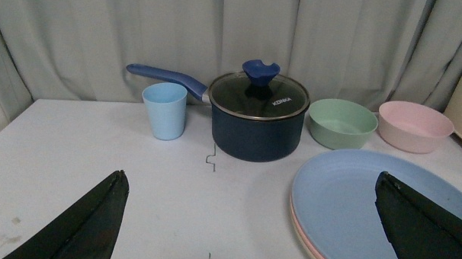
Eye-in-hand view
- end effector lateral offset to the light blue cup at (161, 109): 101 mm to the left.
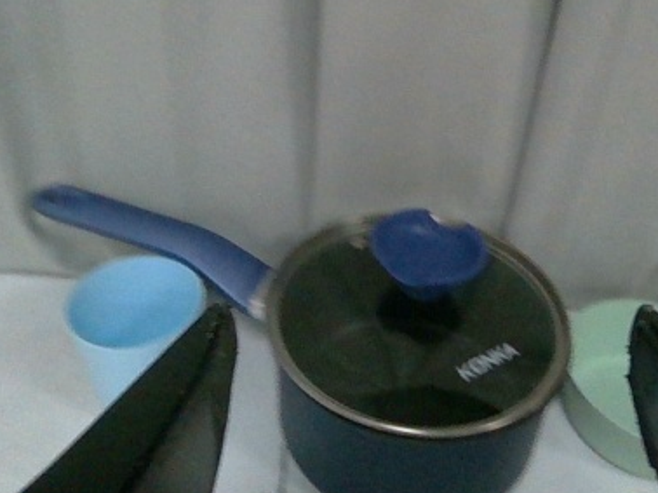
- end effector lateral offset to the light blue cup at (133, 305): 145 mm to the left.
